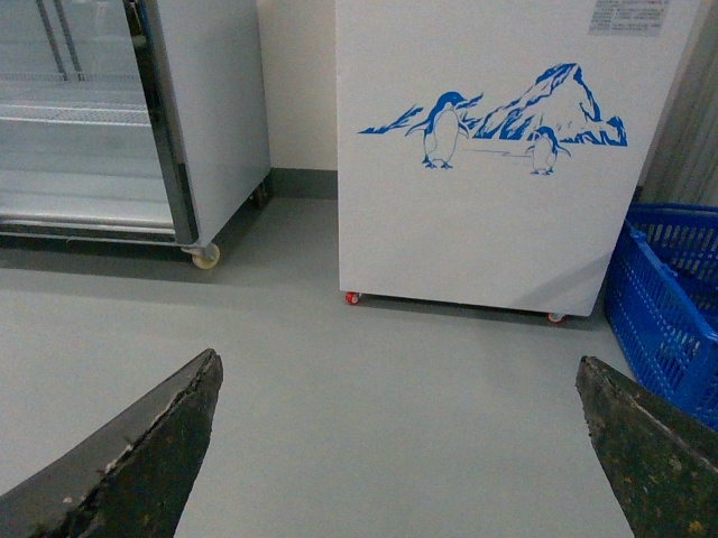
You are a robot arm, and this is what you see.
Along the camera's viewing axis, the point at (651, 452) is 8 cm out.
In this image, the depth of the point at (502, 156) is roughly 74 cm.
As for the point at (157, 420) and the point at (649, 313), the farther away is the point at (649, 313).
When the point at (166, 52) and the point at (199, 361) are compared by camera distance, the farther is the point at (166, 52).
